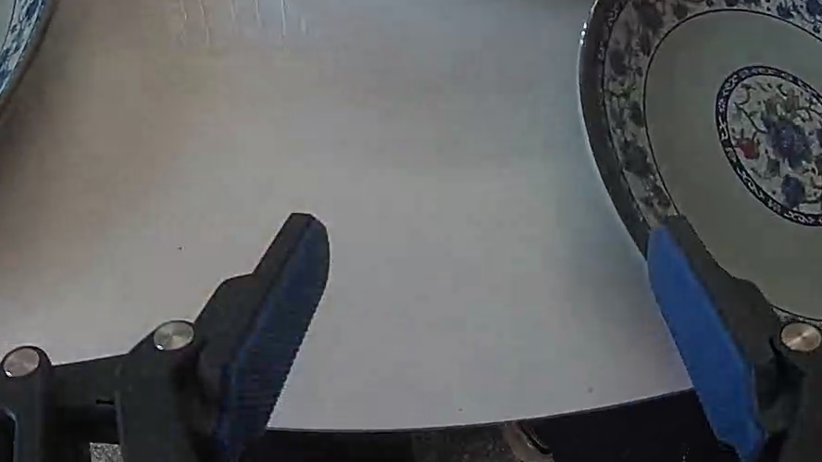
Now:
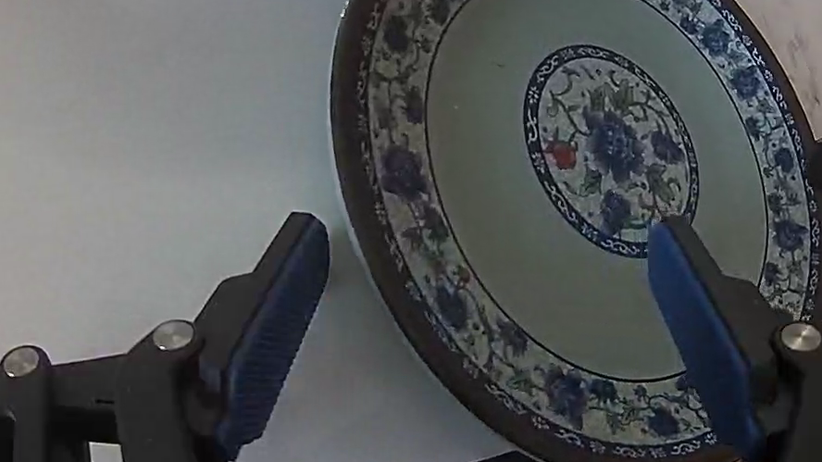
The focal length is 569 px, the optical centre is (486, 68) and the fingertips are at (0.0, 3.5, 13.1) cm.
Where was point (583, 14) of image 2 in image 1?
[752, 41]
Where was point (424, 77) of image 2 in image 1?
[641, 93]
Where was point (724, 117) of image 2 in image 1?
out of view
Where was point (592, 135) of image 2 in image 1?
[770, 133]
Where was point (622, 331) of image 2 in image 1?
[806, 282]
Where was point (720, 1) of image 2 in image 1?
out of view
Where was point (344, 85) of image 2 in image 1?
[590, 98]
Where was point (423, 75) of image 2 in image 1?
[640, 92]
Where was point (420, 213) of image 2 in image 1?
[650, 188]
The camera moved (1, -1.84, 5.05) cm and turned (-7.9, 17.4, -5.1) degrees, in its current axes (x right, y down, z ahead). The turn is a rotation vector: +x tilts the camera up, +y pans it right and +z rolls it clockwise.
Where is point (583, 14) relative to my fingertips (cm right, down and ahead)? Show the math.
Match in image 1: (752, 41)
Lens distortion: large, but it has little effect on this depth
Without the rotation = (752, 41) rotated by (7.9, -17.4, 5.1) degrees = (569, -18)
Disparity in y = -18 - 14 = -32 px
Pixels from centre = -18 - 68 = -86 px
Depth = (focal length * move down - pixels from centre * move ahead) / disparity = (569 * (-1.84) - (-86) * 5.05) / (-32) = (-1046.96 - (-434.3)) / (-32) = -612.66 / (-32) = 19.1 cm
Right of the camera = (x - centre x) * depth / focal length = (583 - 486) * 19.1 / 569 = 3.3 cm
Down from the camera = (y - centre y) * depth / focal length = (14 - 68) * 19.1 / 569 = -1.8 cm
Offset = (right, down, depth) - fingertips = (3.3, -1.8, 19.1) - (0.0, 3.5, 13.1) = (3.3, -5.3, 6.0) cm
If I closed now, would that point be between the fingertips? no
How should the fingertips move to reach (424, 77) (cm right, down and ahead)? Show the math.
Match in image 1: (641, 93)
Lens distortion: small
Without the rotation = (641, 93) rotated by (7.9, -17.4, 5.1) degrees = (465, 20)
Disparity in y = 20 - 77 = -57 px
Pixels from centre = 20 - 68 = -48 px
Depth = (focal length * move down - pixels from centre * move ahead) / disparity = (569 * (-1.84) - (-48) * 5.05) / (-57) = (-1046.96 - (-242.4)) / (-57) = -804.56 / (-57) = 14.1 cm
Right of the camera = (x - centre x) * depth / focal length = (424 - 486) * 14.1 / 569 = -1.5 cm
Down from the camera = (y - centre y) * depth / focal length = (77 - 68) * 14.1 / 569 = 0.2 cm
Offset = (right, down, depth) - fingertips = (-1.5, 0.2, 14.1) - (0.0, 3.5, 13.1) = (-1.5, -3.3, 1.0) cm
If I closed now, would that point be between the fingertips? no
